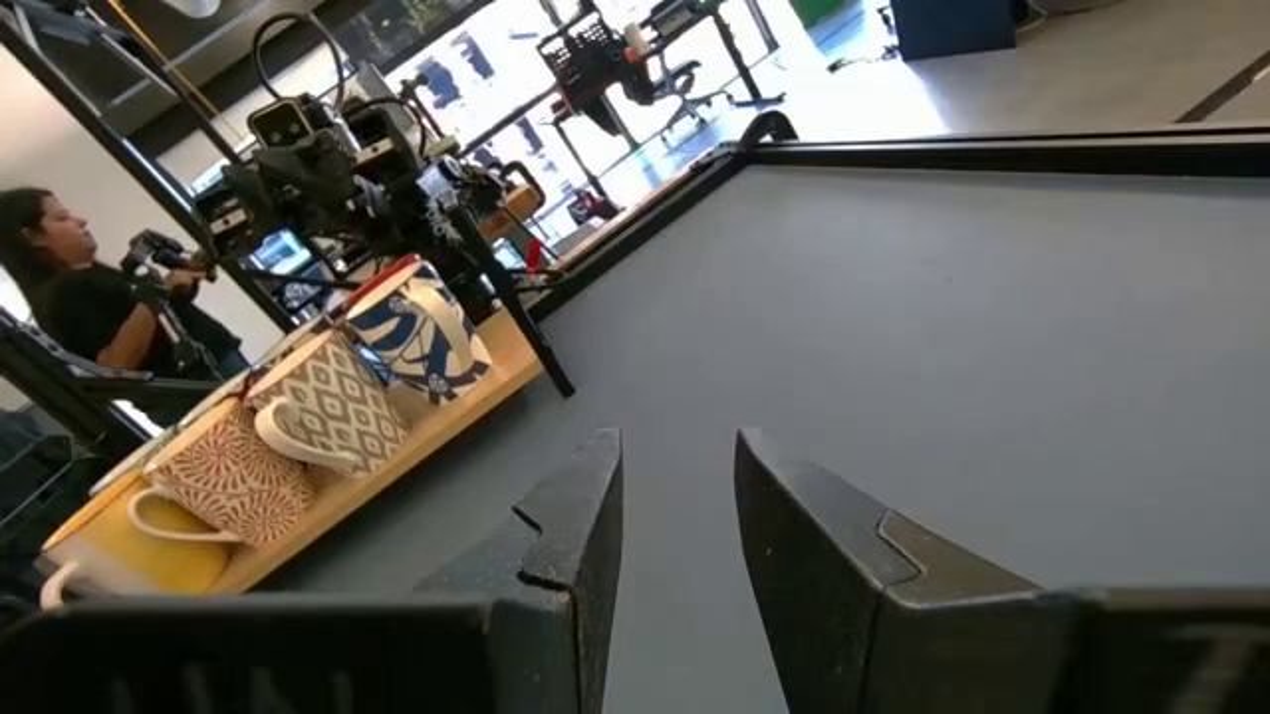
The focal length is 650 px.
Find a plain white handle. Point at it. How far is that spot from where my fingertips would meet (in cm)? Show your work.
Where the fingertips would meet: pixel (699, 471), depth: about 10.9 cm
Plain white handle: pixel (421, 294), depth: about 48.7 cm
Ahead = object depth - fingertip depth = 48.7 - 10.9 = 37.8 cm
Right of the fingertips: about -17.2 cm
Down from the fingertips: about -6.9 cm
Distance = sqrt(ahead^2 + right^2 + down^2) = sqrt(37.8^2 + (-17.2)^2 + (-6.9)^2) = 42.1 cm
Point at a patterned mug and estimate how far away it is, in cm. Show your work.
Pixel: (219, 473)
Edges: (168, 442), (264, 542)
Size in pixels = sqrt((264 - 168)^2 + (542 - 442)^2) = 139 px
Physical size: about 10.7 cm
Depth = focal length * physical size / size in pixels = 650 * 10.7 / 139 = 50.0 cm
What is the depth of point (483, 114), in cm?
292.4
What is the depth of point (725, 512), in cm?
31.1
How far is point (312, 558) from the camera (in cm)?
49.4
